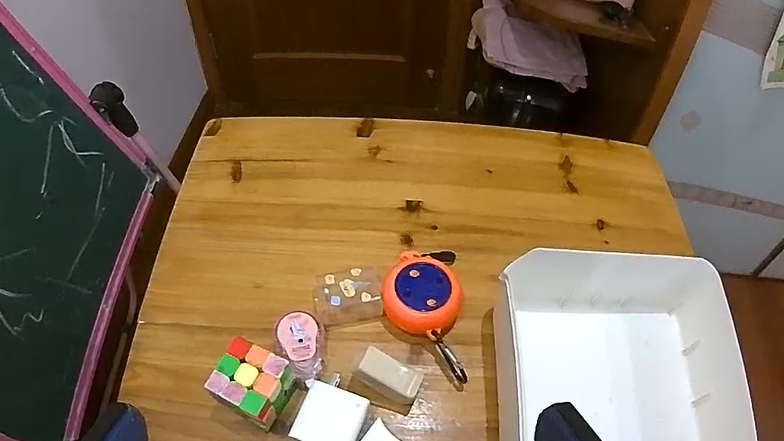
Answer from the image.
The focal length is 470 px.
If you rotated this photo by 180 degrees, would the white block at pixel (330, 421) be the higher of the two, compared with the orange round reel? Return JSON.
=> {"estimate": "yes"}
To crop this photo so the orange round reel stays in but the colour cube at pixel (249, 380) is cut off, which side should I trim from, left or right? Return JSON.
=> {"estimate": "left"}
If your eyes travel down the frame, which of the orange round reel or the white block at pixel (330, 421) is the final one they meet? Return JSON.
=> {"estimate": "the white block"}
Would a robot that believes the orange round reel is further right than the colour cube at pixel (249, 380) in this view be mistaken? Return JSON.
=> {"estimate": "no"}
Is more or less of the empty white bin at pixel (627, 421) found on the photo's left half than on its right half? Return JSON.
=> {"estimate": "less"}
